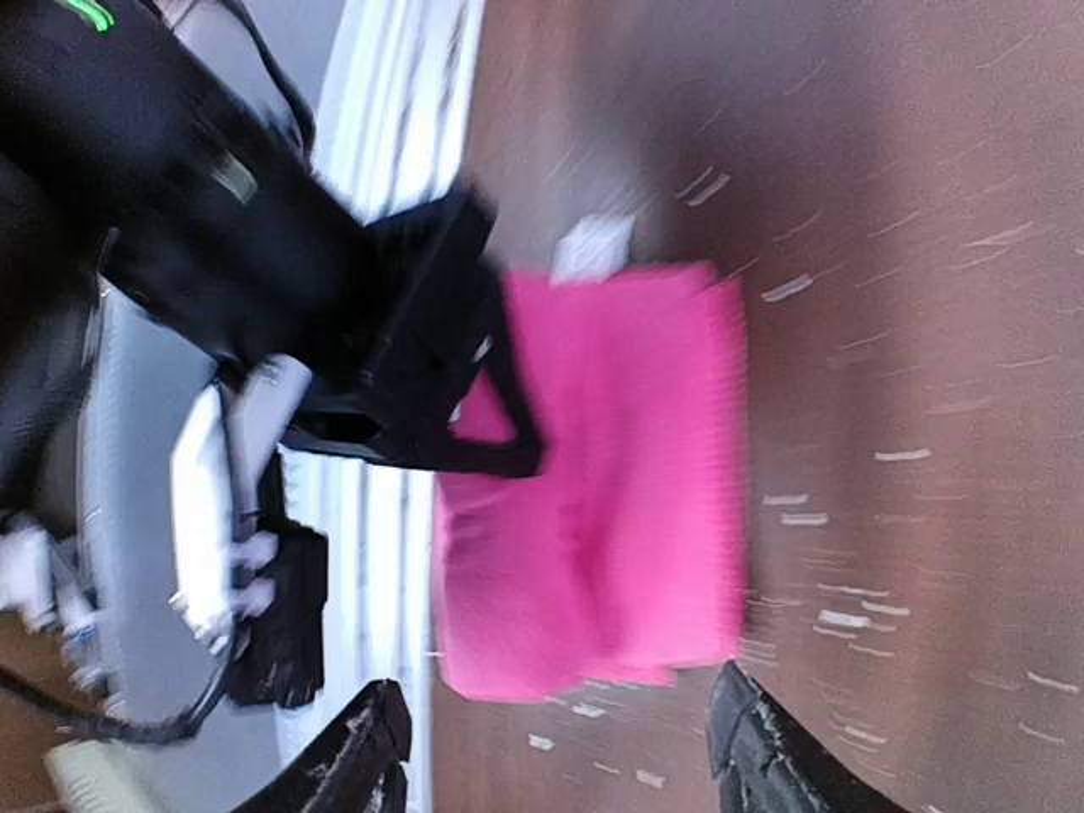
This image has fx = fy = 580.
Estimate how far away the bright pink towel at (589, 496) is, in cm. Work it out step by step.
True span ≈ 16.1 cm
Endpoints: (587, 284), (591, 676)
Apparent span = √((591 − 587)² + (676 − 284)²) = 392 px
Depth = focal length × true span ÷ apparent span = 580 × 16.1 ÷ 392 = 23.8 cm
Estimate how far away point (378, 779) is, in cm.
8.8
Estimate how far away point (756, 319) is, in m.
0.213
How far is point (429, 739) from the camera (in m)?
0.272
